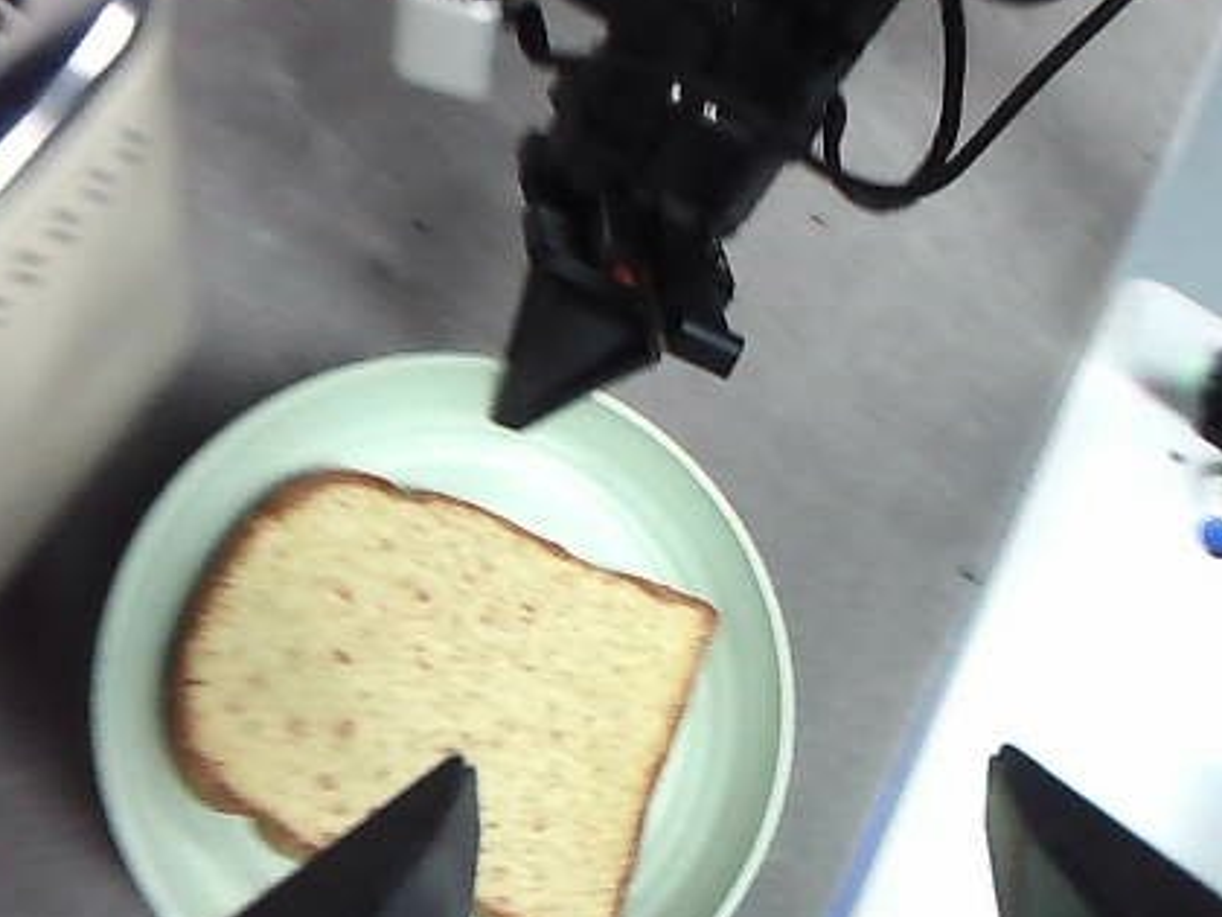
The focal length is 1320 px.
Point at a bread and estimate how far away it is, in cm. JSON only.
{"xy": [379, 630], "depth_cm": 41.9}
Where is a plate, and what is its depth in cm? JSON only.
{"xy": [592, 475], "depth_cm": 48.0}
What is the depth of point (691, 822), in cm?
43.0
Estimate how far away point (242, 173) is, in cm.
49.1
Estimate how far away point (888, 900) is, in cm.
46.2
